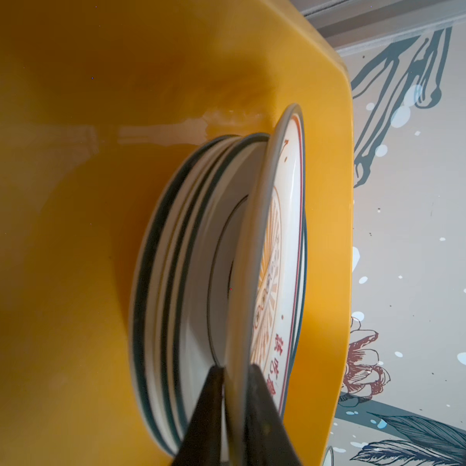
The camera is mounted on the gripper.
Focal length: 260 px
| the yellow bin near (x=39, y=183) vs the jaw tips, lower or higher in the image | higher |
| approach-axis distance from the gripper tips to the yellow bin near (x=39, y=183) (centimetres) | 2.4 |
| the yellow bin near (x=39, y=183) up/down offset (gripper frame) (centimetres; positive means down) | -6.1 |
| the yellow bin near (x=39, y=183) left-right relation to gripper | left |
